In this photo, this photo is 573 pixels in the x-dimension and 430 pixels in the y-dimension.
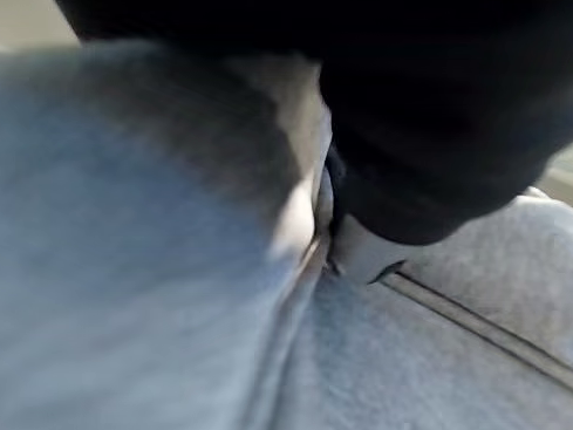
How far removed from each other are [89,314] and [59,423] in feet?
0.072

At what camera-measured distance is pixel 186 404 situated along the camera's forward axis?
8.4cm

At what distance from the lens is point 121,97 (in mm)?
89

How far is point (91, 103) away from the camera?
0.286 feet

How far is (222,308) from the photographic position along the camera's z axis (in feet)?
0.317

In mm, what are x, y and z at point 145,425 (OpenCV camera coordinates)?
(-31, 47, 77)

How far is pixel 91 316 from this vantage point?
0.256ft

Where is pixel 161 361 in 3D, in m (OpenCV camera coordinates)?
(-0.030, 0.035, 0.084)

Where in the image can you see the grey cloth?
(115, 288)

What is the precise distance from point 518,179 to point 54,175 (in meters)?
0.100

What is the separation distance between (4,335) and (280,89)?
8.9 centimetres

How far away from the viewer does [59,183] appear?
83 mm

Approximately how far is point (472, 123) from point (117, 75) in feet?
0.258

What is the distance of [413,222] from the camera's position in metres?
0.095

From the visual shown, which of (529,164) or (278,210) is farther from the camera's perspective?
(278,210)

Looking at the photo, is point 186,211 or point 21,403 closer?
point 21,403

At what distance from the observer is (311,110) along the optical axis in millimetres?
114
